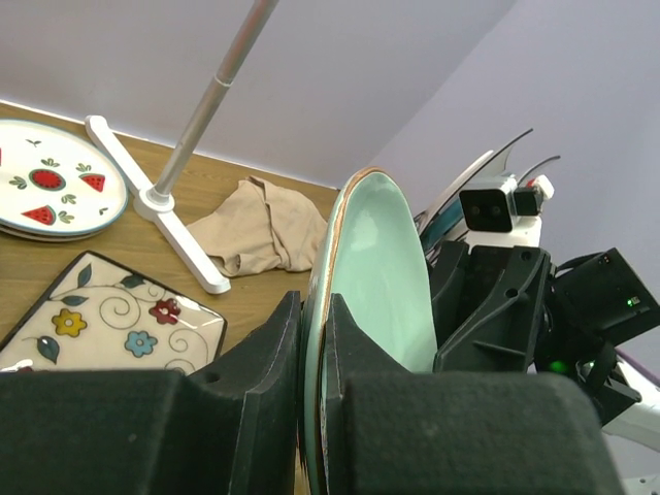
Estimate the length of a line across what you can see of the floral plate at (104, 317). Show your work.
Actual span ≈ 22.2 cm
Edge pixels: (28, 311), (217, 314)
Span in pixels = √((217 − 28)² + (314 − 311)²) = 189 px
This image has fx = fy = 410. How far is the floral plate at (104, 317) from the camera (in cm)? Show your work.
Depth = focal length × actual span / span in pixels = 410 × 22.2 / 189 = 48.2 cm
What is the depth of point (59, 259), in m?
0.501
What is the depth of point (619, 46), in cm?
73.7
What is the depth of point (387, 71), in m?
0.874
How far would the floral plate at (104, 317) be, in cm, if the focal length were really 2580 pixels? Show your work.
Depth = focal length × actual span / span in pixels = 2580 × 22.2 / 189 = 303.0 cm
